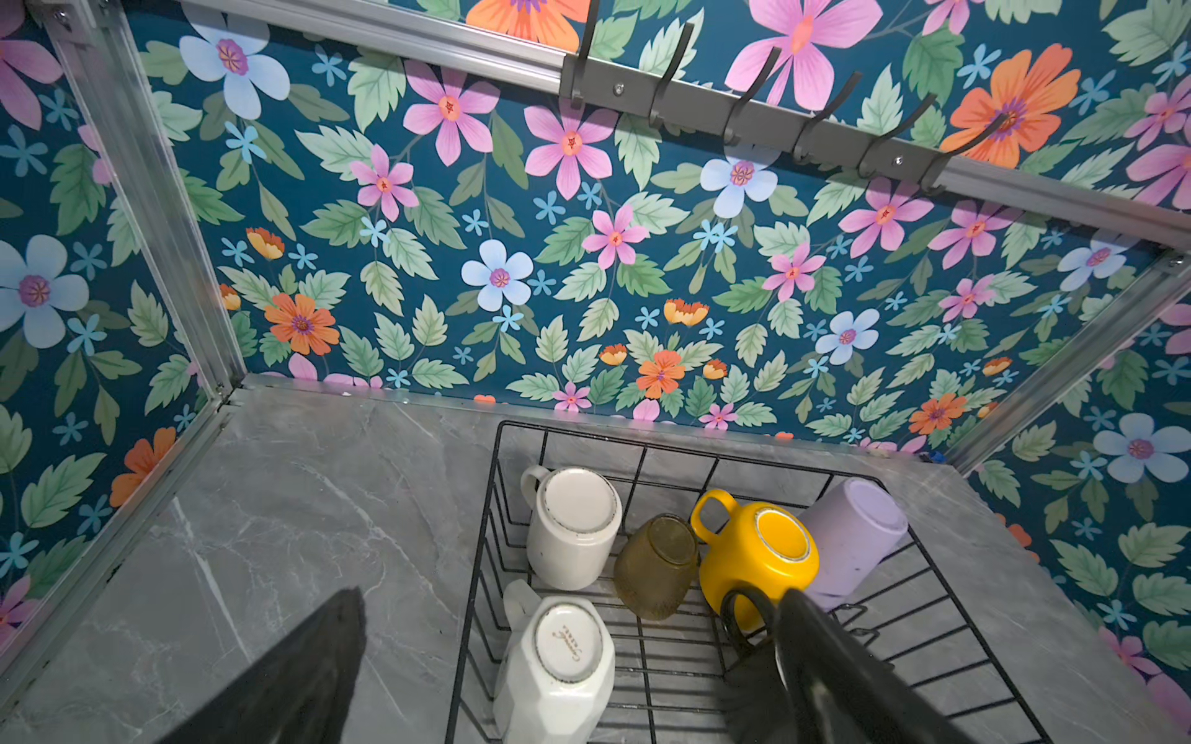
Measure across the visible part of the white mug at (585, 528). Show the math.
Real size: about 8.2 cm
Endpoints: (529, 528), (618, 528)
Size in pixels = 618 - 529 = 89 px
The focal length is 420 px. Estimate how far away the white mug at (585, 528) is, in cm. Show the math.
Depth = focal length * real size / size in pixels = 420 * 8.2 / 89 = 38.7 cm
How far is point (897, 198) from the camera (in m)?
0.481
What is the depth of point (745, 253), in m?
0.516
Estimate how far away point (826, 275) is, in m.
0.539
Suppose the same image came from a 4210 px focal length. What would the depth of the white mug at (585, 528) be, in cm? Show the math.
Depth = focal length * real size / size in pixels = 4210 * 8.2 / 89 = 387.9 cm
